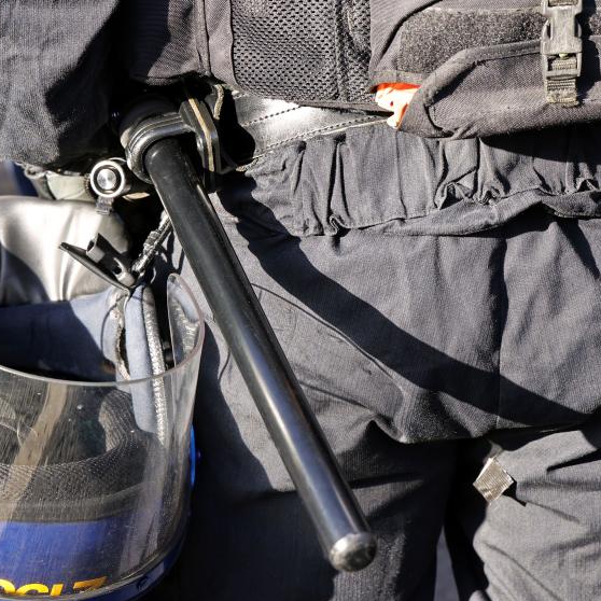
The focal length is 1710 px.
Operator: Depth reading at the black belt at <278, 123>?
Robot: Maybe 128 cm.
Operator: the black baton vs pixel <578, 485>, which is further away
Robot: Pixel <578, 485> is further away.
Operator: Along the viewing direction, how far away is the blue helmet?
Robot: Approximately 125 cm.
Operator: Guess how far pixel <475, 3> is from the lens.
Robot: Looks like 119 cm.
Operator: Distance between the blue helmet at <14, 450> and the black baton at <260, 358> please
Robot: Close to 23 cm.
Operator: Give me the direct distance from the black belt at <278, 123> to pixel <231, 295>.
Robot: Around 18 cm, point to point.
